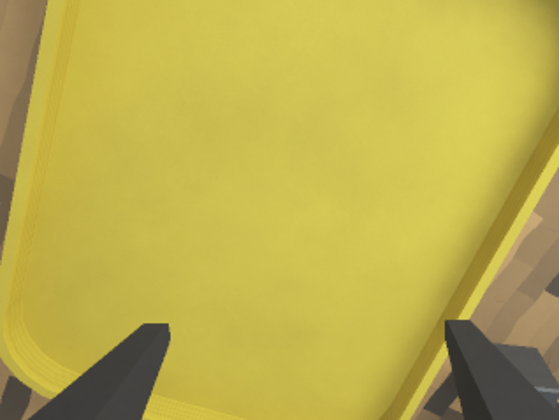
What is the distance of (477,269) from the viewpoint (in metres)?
0.257

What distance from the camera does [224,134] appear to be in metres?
0.250

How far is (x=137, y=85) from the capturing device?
24.3cm

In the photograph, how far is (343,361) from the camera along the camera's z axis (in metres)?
0.296

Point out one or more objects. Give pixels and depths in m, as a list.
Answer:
- tray (287, 115): 0.244 m

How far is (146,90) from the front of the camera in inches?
9.61

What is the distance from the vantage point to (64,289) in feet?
0.943
